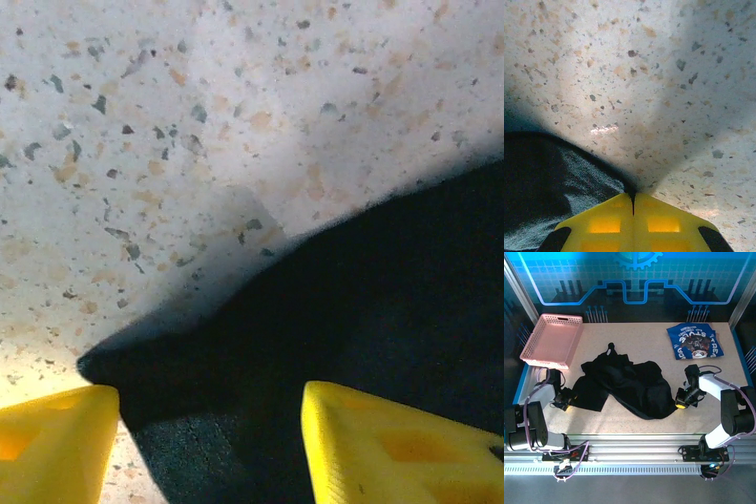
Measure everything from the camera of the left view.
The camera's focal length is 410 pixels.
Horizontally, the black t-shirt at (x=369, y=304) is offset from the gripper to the right.
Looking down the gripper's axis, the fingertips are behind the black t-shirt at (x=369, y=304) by 1.1 cm.
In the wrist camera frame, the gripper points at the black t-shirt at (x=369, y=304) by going up.
